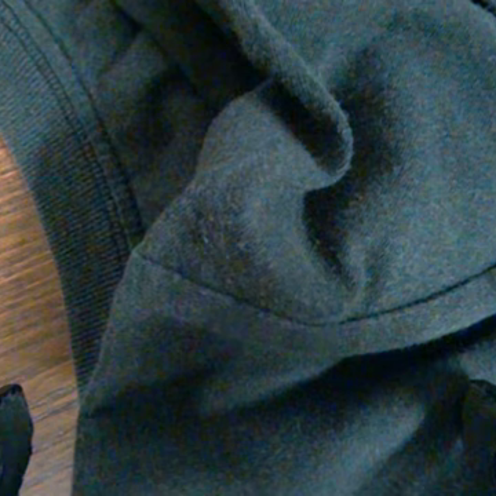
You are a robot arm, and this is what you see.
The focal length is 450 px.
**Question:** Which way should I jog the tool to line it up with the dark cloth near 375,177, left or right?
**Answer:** right

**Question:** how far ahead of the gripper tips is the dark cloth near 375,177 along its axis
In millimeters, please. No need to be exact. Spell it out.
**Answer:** twenty-six millimetres

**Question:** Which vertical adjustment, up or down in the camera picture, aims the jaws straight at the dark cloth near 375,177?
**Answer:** up

